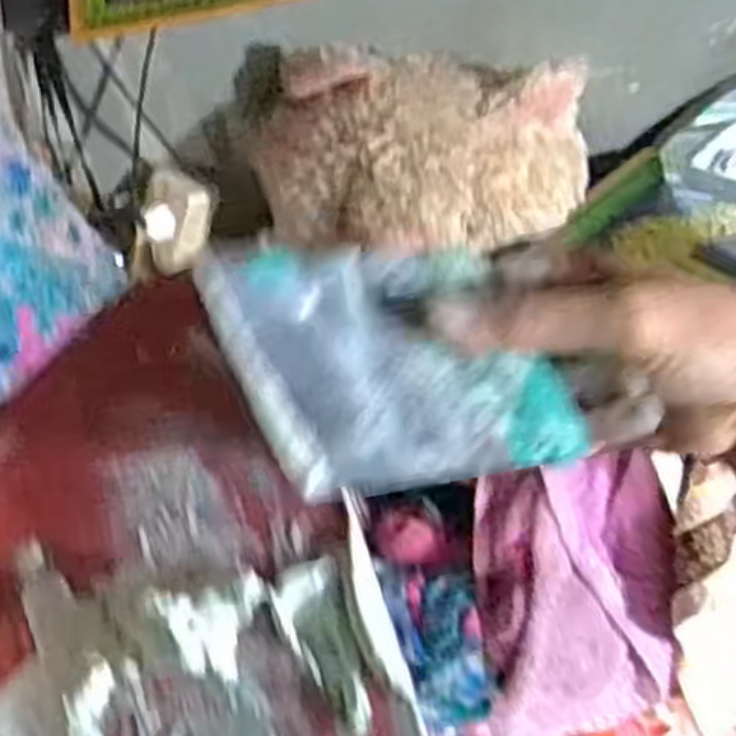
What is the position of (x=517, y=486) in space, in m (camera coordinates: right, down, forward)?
(0.116, 0.094, 0.934)

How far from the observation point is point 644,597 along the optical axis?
36.80 inches

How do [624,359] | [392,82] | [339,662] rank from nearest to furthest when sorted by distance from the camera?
1. [339,662]
2. [624,359]
3. [392,82]

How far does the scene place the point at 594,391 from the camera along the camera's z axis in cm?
35.1

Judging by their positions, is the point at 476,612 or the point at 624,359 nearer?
the point at 624,359

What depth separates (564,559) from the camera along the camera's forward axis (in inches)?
36.69

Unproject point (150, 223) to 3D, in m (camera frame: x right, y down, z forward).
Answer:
(-0.200, -0.133, 0.985)

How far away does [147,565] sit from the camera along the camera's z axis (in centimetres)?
31.2

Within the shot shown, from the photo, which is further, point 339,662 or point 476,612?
point 476,612

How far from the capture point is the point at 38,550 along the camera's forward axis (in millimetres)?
318

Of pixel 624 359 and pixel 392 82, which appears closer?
pixel 624 359

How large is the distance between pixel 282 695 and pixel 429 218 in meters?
0.624

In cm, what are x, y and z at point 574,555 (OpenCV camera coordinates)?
(15.9, 14.7, 93.3)

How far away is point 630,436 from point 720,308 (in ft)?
0.157

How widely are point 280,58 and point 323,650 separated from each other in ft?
2.261

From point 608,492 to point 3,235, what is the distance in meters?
0.517

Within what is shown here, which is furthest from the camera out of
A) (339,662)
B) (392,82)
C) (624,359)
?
(392,82)

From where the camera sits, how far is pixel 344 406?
0.981 feet

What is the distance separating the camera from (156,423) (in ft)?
1.090

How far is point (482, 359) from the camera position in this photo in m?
0.337

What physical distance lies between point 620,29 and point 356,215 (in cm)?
28.7

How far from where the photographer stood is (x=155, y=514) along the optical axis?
1.048ft
